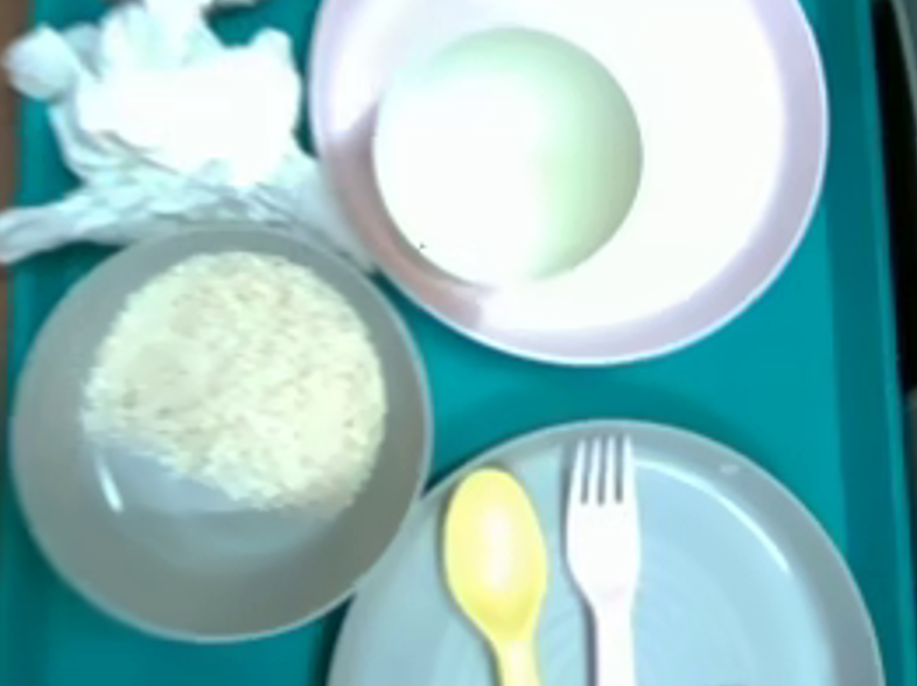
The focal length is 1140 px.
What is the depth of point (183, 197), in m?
0.355
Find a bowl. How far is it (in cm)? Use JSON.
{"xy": [215, 572], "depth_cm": 35.4}
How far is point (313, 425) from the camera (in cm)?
36.3
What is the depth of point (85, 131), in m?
0.360
